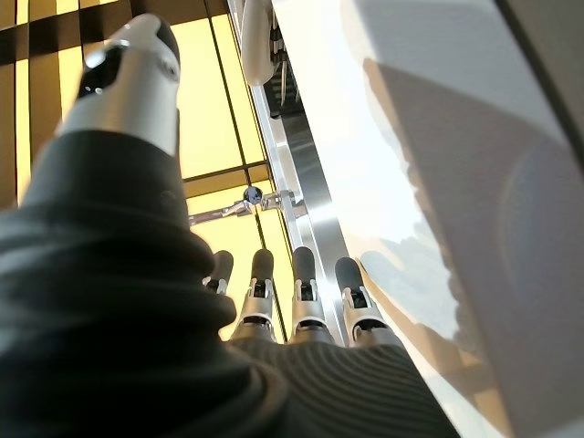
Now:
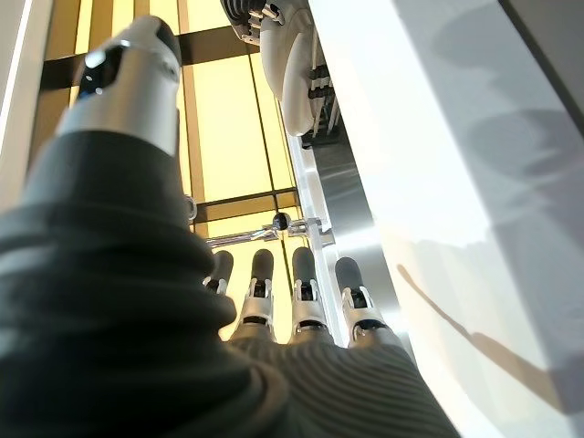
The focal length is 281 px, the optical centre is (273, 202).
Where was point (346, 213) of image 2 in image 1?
[317, 183]
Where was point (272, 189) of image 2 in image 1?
[243, 163]
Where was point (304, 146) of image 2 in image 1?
[272, 115]
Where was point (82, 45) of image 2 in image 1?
[22, 15]
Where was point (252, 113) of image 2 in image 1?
[217, 82]
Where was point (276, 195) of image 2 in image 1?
[247, 169]
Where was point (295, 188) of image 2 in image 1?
[266, 160]
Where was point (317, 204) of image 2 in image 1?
[288, 177]
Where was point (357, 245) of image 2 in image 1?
[331, 215]
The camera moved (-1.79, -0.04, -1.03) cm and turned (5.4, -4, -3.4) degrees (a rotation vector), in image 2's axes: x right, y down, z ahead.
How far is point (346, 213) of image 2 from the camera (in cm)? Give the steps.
In image 1: (317, 183)
Lens distortion: small
With the camera's turn undone = (317, 183) rotated by (-5.4, 4, 3.4) degrees = (338, 213)
Parallax in x = 338 − 346 = -8 px, too small to triangulate
Depth ≈ 58.8 cm
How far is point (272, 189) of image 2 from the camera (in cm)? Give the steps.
In image 1: (243, 163)
Lens distortion: small
With the camera's turn undone = (243, 163) rotated by (-5.4, 4, 3.4) degrees = (264, 189)
Parallax in x = 264 − 272 = -8 px, too small to triangulate
Depth ≈ 77.1 cm
